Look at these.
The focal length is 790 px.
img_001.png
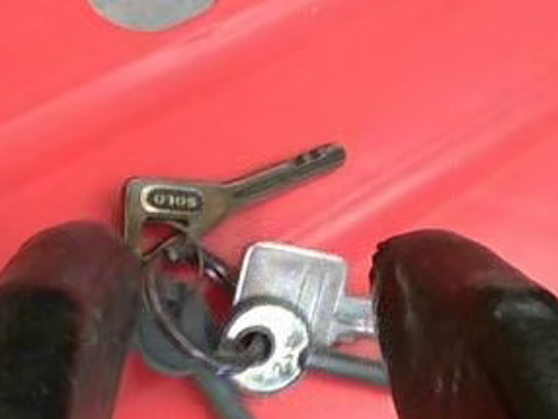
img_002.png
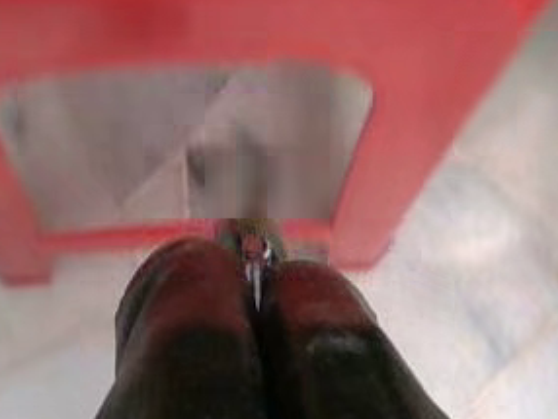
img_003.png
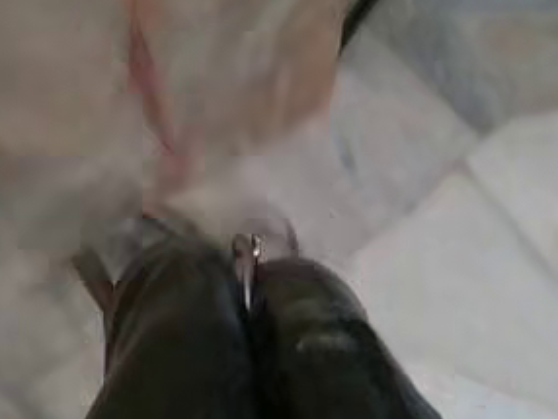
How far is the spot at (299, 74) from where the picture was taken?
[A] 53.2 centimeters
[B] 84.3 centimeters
[A] 53.2 centimeters
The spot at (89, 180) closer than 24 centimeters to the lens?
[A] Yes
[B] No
[B] No
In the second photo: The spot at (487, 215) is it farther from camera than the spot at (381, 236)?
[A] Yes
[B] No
[A] Yes
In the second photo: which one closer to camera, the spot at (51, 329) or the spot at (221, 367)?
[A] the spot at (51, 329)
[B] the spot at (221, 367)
[B] the spot at (221, 367)
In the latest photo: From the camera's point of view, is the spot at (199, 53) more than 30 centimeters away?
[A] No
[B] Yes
[B] Yes
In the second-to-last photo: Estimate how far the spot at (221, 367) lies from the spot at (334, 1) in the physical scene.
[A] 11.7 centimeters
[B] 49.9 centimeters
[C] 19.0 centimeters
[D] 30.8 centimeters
[C] 19.0 centimeters
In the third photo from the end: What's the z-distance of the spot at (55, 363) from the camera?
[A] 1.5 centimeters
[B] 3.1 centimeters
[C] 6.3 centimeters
[C] 6.3 centimeters
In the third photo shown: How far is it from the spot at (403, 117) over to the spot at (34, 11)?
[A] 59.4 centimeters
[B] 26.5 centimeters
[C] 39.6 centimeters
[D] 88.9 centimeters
[A] 59.4 centimeters
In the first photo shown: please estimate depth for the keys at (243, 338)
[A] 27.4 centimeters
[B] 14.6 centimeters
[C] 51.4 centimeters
[B] 14.6 centimeters
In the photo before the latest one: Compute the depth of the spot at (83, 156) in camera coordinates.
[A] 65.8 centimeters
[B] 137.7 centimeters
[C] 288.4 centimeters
[A] 65.8 centimeters
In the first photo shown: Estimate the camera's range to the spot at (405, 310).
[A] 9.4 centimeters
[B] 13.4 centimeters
[A] 9.4 centimeters
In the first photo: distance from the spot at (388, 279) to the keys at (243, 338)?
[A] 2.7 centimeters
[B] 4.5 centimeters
[B] 4.5 centimeters
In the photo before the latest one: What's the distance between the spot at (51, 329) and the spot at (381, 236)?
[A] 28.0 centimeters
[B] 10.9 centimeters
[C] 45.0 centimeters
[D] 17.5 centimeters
[A] 28.0 centimeters
